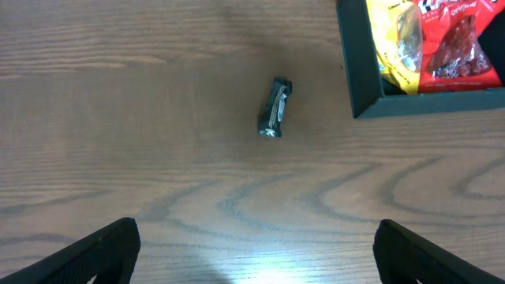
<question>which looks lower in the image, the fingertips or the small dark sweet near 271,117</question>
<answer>The fingertips.</answer>
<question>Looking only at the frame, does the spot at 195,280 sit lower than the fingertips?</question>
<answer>Yes.</answer>
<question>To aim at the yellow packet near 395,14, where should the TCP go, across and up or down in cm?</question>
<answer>Right by 17.3 cm and up by 7.6 cm.</answer>
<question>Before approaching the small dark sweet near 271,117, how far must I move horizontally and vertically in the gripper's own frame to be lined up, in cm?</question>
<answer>Right by 2.1 cm and down by 4.6 cm.</answer>
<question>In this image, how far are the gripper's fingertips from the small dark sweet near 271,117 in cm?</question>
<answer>24.8 cm.</answer>
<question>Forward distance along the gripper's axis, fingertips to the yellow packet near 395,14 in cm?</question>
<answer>27.8 cm.</answer>
